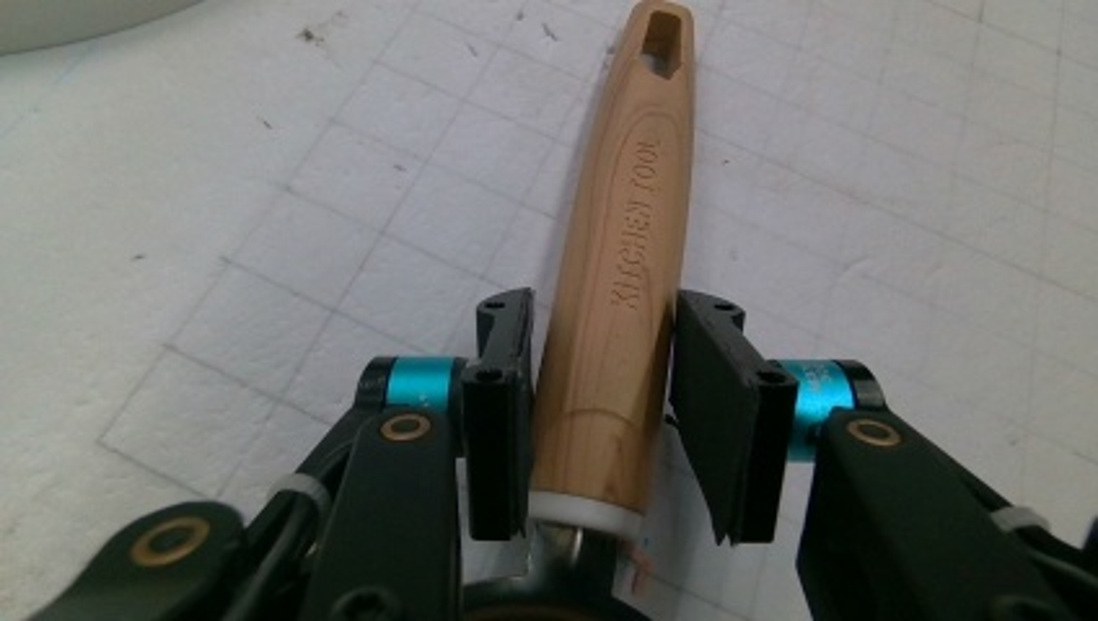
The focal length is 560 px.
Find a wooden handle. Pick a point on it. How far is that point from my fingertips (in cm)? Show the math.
Where the fingertips would meet: at (597, 346), depth ~ 11.4 cm
Wooden handle: at (607, 342), depth ~ 8.7 cm
Ahead = object depth - fingertip depth = 8.7 - 11.4 = -2.7 cm
Right of the fingertips ~ -0.1 cm
Down from the fingertips ~ -0.2 cm
Straight-line distance = sqrt(ahead**2 + right**2 + down**2) = sqrt((-2.7)**2 + (-0.1)**2 + (-0.2)**2) = 2.7 cm
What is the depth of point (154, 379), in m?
0.105
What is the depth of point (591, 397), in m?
0.083
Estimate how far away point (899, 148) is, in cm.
14.4
